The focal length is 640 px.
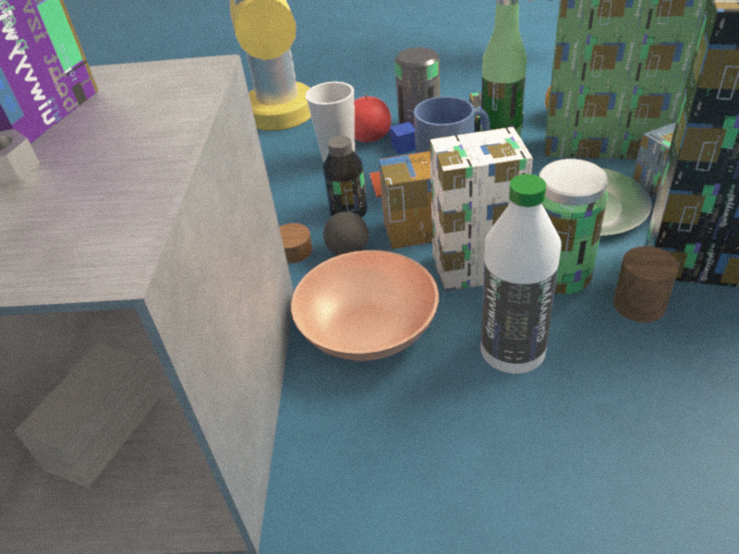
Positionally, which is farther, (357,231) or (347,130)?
(347,130)

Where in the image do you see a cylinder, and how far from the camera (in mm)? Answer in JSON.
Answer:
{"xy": [645, 283], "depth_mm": 652}

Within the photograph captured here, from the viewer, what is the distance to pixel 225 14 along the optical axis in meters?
1.518

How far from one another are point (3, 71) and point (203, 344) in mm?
238

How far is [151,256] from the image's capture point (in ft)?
1.193

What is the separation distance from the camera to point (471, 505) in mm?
549

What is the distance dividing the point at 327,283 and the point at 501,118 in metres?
0.375

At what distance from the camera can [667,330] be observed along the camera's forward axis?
0.676 metres

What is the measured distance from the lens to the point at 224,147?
1.650ft

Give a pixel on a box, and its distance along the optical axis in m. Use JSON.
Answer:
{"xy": [406, 198], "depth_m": 0.766}

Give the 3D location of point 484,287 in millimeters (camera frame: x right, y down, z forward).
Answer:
(109, 10, 612)

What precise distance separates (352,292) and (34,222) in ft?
1.302

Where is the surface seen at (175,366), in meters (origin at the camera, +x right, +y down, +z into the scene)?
(-0.114, 0.052, 0.376)

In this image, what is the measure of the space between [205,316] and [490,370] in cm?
32.9

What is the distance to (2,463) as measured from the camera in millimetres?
588

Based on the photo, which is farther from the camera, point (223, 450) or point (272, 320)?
point (272, 320)

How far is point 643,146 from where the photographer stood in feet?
2.725

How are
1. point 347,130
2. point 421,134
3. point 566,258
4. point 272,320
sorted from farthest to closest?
point 347,130 > point 421,134 > point 566,258 > point 272,320

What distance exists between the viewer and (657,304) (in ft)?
2.193
